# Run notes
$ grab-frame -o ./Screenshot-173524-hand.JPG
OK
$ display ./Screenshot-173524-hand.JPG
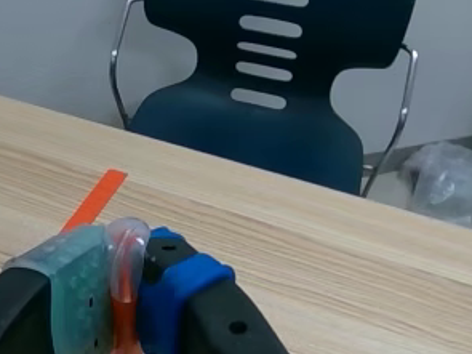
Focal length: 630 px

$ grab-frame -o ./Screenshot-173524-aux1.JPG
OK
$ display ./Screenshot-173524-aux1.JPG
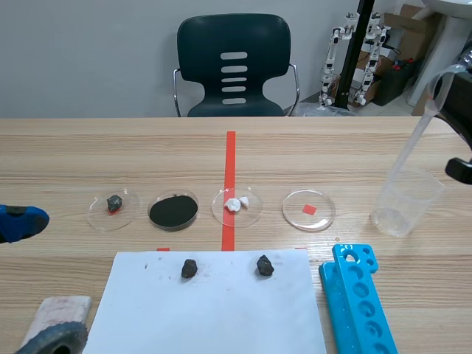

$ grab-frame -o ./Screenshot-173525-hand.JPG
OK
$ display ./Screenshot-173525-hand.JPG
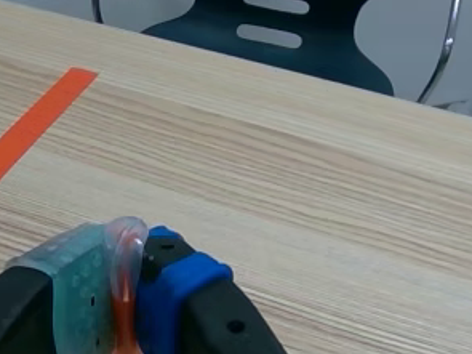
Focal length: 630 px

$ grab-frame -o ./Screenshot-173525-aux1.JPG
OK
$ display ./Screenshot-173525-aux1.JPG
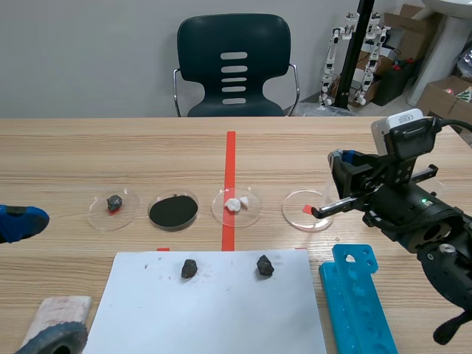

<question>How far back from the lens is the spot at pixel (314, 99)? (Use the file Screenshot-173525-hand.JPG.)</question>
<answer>approximately 16.4 in</answer>
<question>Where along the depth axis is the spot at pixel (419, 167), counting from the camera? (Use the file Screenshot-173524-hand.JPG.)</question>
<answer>approximately 67.6 in</answer>
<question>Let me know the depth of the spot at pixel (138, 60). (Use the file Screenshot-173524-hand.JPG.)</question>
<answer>approximately 49.1 in</answer>
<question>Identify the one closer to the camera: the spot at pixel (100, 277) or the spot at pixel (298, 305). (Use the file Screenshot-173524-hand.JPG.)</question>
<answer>the spot at pixel (100, 277)</answer>
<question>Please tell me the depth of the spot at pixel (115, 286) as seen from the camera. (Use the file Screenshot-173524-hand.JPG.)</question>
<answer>approximately 4.3 in</answer>
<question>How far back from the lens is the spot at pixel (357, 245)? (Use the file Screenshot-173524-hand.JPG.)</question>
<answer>approximately 21.7 in</answer>
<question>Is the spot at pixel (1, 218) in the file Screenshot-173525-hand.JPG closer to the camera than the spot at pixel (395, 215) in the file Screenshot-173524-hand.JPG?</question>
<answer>yes</answer>
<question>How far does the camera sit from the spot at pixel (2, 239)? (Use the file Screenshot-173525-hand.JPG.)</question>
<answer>approximately 11.6 in</answer>
